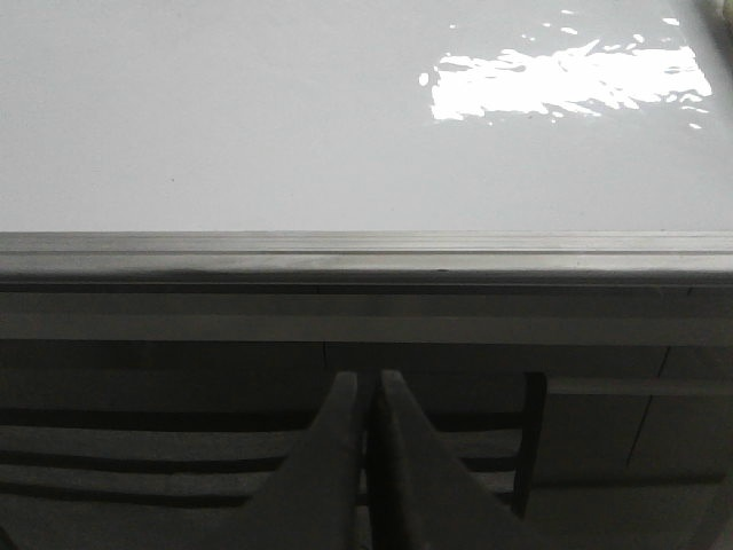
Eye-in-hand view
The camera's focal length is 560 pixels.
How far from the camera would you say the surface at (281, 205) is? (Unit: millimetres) 250mm
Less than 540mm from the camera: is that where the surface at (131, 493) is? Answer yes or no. Yes
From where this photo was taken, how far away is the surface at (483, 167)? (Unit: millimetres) 246mm
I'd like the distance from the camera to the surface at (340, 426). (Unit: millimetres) 88mm
